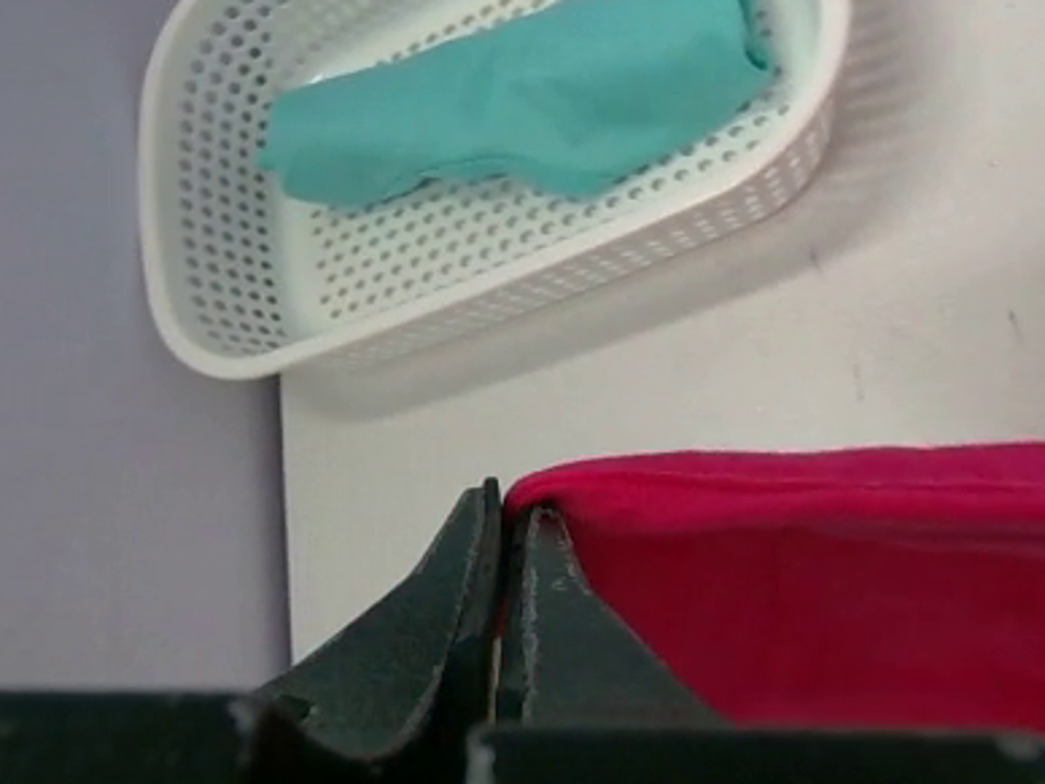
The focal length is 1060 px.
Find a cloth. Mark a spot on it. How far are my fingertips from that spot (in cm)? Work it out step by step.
Where the fingertips would meet: at (517, 517), depth ≈ 14.9 cm
Cloth: at (601, 82), depth ≈ 47.5 cm
Ahead = object depth − fingertip depth = 47.5 − 14.9 = 32.6 cm
Right of the fingertips ≈ 2.5 cm
Down from the fingertips ≈ -15.7 cm
Straight-line distance = √(ahead² + right² + down²) = √(32.6² + 2.5² + (-15.7)²) = 36.3 cm
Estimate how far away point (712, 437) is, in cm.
46.4
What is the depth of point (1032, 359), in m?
0.410
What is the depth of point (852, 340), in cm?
44.5
